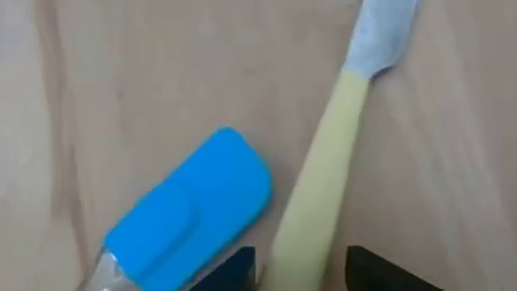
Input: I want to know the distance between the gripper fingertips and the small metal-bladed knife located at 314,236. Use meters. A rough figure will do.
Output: From the fingertips, the distance to the small metal-bladed knife located at 314,236 comes to 0.01 meters.
